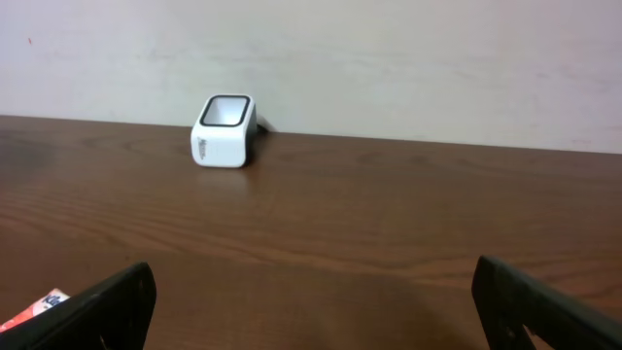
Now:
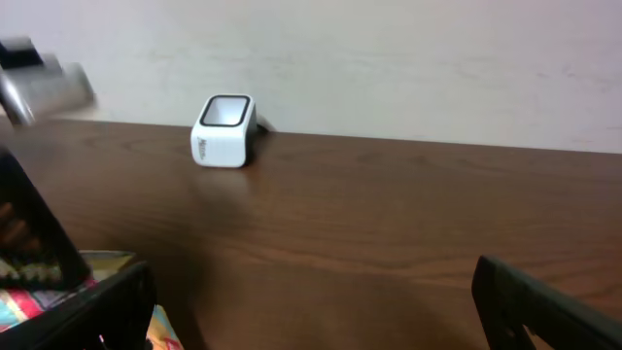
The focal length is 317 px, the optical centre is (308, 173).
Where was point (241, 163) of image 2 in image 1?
[241, 163]
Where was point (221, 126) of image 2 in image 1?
[221, 126]
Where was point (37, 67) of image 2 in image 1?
moved
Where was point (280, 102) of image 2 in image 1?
[280, 102]
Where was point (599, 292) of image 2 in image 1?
[600, 292]
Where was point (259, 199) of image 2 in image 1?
[259, 200]
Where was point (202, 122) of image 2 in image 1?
[202, 123]
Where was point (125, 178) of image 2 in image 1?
[124, 178]
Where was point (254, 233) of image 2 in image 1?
[254, 234]
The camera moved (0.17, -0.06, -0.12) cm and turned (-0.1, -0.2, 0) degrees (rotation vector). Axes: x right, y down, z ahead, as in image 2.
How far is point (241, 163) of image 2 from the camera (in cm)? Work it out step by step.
Same point in image 1: (241, 163)
Lens distortion: small
Without the rotation = (241, 163) rotated by (0.1, 0.2, 0) degrees = (242, 162)
Shift in x = 242 - 241 = 1 px, too small to triangulate
Estimated depth ~ 48.7 cm
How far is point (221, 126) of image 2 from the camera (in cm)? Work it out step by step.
Same point in image 1: (221, 126)
Lens distortion: small
Without the rotation = (221, 126) rotated by (0.1, 0.2, 0) degrees = (222, 125)
Shift in x = 222 - 221 = 1 px, too small to triangulate
Estimated depth ~ 48.0 cm
